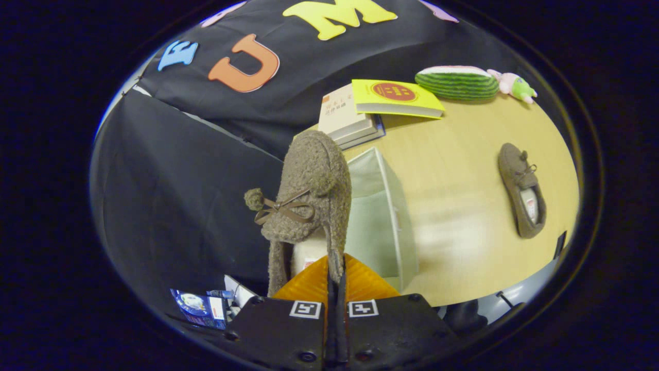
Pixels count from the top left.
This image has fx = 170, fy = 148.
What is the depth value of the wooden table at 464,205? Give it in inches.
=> The wooden table at 464,205 sits about 11.5in away.
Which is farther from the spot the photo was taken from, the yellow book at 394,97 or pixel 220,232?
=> Pixel 220,232 is farther.
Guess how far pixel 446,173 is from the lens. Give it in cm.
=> Close to 34.6cm.
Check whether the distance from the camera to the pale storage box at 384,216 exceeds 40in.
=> No.
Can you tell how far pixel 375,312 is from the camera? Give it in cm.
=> About 5.6cm.
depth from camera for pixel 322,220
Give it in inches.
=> Pixel 322,220 sits about 5.0in away.
